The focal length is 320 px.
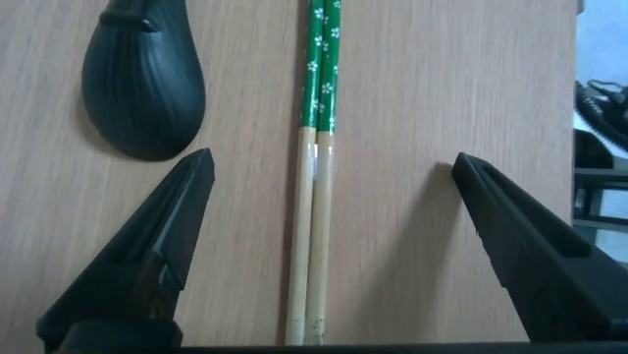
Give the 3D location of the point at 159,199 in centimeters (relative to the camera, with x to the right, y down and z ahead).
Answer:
(-4.5, 0.5, 9.4)

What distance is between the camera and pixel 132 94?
10.1 centimetres

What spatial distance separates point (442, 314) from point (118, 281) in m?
0.117

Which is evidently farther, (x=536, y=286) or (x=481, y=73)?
(x=481, y=73)

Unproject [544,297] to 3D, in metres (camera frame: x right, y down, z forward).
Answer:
(0.056, 0.028, 0.076)

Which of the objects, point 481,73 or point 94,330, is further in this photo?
point 481,73

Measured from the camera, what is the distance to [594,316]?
0.062 m

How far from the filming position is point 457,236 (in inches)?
5.17

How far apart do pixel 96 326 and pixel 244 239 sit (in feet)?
0.208

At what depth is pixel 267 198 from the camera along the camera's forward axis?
0.407 feet

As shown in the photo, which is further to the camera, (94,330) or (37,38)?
(37,38)

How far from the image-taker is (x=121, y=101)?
10.2cm

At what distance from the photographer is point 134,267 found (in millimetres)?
73

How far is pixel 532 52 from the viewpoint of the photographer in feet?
0.457

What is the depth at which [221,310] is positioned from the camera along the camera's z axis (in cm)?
12.0

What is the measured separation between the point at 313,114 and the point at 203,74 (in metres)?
0.045

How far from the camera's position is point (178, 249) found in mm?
90

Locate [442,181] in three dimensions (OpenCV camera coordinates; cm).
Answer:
(5.3, 0.0, 13.1)

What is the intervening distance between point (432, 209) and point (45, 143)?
0.489 feet

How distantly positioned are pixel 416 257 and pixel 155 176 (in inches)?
4.20
